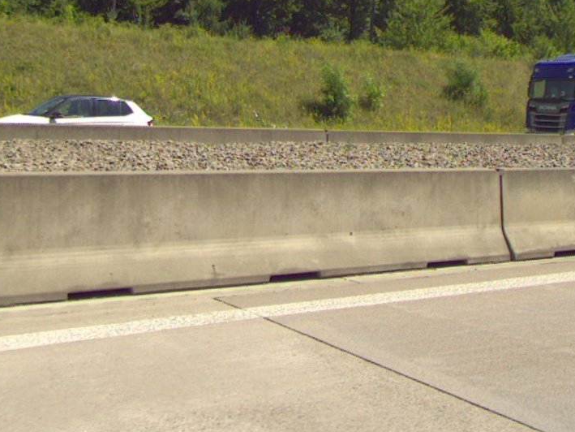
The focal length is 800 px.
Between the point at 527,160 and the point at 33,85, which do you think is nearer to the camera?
the point at 527,160

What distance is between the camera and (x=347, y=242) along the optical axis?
832 cm

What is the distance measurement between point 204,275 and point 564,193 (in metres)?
5.21

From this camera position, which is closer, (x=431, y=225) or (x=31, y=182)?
(x=31, y=182)

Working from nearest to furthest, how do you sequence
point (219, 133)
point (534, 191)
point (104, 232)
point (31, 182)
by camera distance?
point (31, 182) → point (104, 232) → point (534, 191) → point (219, 133)

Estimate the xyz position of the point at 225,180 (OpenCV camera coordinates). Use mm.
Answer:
(-593, -321, 7606)

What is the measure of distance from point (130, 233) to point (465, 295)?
2.93 metres

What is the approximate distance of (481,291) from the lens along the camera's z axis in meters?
7.25

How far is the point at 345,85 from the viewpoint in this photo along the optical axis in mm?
38929

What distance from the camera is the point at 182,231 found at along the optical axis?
736 cm

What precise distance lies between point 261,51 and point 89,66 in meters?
10.9

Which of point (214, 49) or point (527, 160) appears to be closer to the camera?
point (527, 160)

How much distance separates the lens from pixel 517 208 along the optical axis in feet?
32.3

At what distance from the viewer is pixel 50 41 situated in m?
34.7

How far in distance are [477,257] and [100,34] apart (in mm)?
31051

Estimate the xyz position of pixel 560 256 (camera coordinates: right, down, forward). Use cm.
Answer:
(303, 40, 933)

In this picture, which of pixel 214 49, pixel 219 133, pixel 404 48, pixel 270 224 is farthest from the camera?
pixel 404 48

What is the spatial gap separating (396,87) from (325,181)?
3706 cm

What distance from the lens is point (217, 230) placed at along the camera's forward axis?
7.57 meters

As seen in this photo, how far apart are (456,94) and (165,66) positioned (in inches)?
718

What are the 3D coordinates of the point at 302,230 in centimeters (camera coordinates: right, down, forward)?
(14, 13, 811)

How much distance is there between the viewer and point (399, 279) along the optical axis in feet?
24.6

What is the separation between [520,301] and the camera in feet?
22.8
